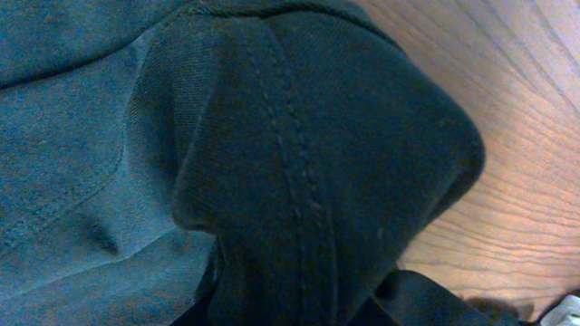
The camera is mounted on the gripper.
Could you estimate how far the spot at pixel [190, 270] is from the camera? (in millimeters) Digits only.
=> 145
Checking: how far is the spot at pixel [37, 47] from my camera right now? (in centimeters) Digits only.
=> 9.5
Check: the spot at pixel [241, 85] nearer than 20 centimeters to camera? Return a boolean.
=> True
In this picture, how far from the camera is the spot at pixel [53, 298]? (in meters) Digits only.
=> 0.130
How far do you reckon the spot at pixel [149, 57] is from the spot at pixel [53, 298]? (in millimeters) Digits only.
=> 117
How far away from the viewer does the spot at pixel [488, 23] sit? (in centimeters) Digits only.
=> 15.5
